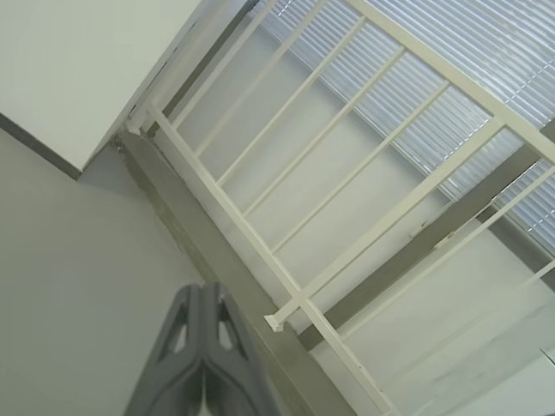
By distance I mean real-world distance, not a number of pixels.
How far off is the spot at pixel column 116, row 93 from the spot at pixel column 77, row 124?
about 15 cm
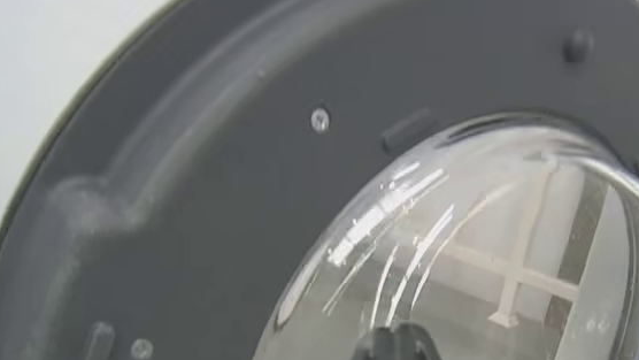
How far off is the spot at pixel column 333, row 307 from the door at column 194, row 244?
about 5 cm
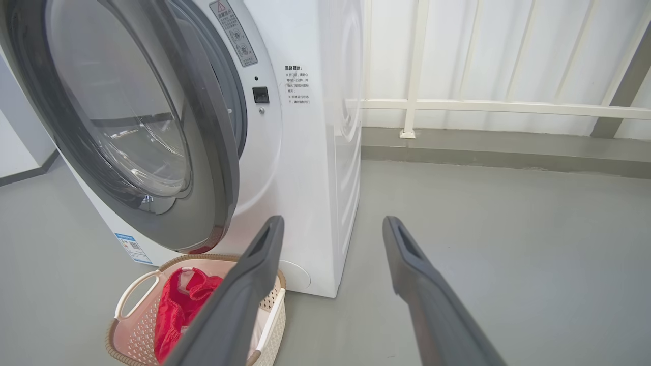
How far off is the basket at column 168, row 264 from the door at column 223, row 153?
about 38 cm
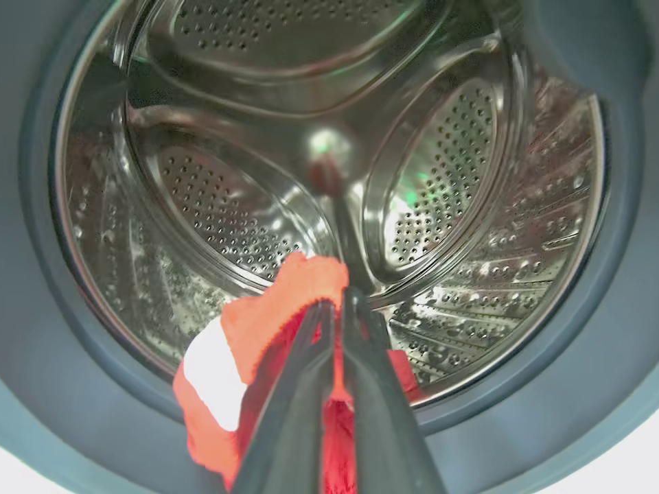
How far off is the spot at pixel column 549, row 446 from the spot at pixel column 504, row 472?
about 3 cm
